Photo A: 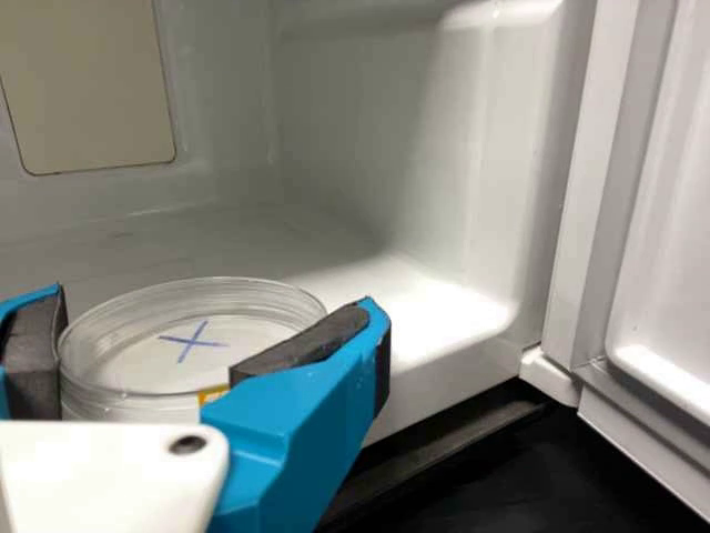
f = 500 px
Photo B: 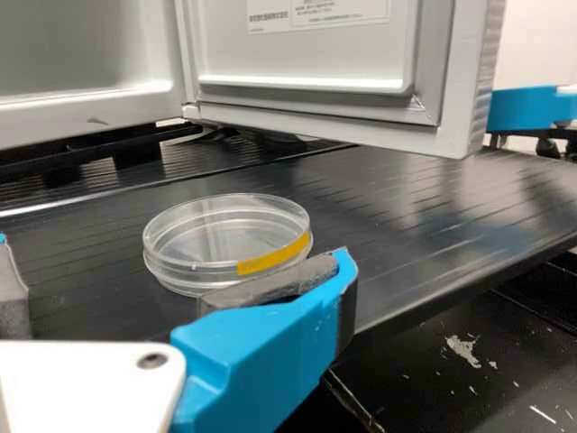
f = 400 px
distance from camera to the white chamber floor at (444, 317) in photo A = 0.23 m
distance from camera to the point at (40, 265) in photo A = 0.30 m
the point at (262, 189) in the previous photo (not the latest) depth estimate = 0.42 m
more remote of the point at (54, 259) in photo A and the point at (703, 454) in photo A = the point at (54, 259) in photo A
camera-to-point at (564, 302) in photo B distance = 0.39 m
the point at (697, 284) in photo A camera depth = 0.16 m
